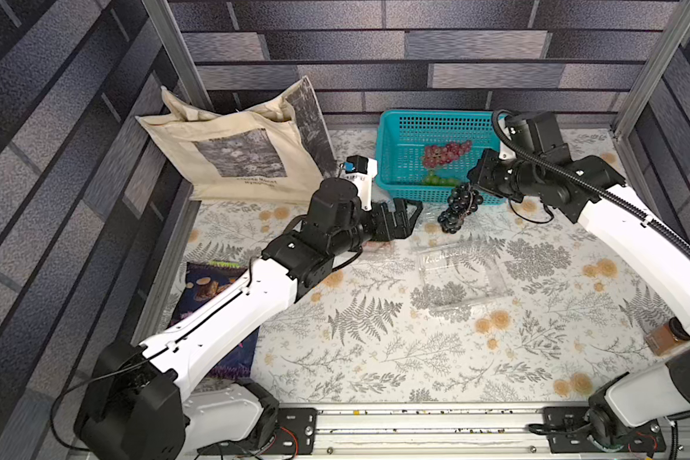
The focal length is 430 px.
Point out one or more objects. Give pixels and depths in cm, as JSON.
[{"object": "beige canvas tote bag", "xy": [280, 149], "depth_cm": 94.9}]
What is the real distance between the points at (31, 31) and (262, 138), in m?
0.408
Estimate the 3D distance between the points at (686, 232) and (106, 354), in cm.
113.0
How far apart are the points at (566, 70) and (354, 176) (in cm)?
72.6
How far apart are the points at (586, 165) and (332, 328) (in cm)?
59.6
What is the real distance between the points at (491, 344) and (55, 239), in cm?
79.8
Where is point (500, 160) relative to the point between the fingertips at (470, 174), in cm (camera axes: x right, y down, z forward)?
3.4, -2.5, -9.4
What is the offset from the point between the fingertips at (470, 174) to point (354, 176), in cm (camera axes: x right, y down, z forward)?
-20.8, 0.2, -9.1
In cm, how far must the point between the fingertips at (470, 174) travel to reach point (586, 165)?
26.8
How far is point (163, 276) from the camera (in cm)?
100.0
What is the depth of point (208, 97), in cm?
119.8
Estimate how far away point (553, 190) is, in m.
0.550
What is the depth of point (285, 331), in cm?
87.4
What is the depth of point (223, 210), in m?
1.062
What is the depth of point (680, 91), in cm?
102.7
